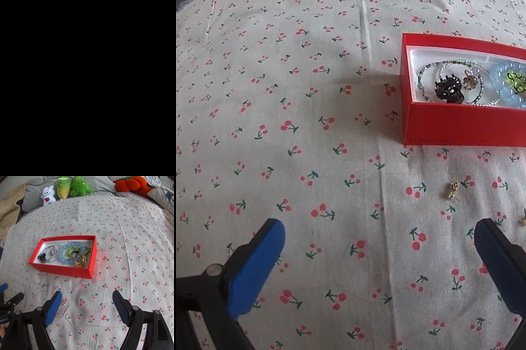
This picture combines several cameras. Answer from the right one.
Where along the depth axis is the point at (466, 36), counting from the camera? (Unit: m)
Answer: 0.226 metres
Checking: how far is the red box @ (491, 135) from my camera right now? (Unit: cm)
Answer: 16.6 centimetres
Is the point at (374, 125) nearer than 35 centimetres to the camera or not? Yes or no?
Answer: yes
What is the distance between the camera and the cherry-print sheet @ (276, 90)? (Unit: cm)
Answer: 22.2 centimetres
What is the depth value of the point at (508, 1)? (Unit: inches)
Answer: 10.2 inches
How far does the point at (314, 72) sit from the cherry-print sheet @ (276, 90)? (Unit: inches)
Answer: 1.8 inches
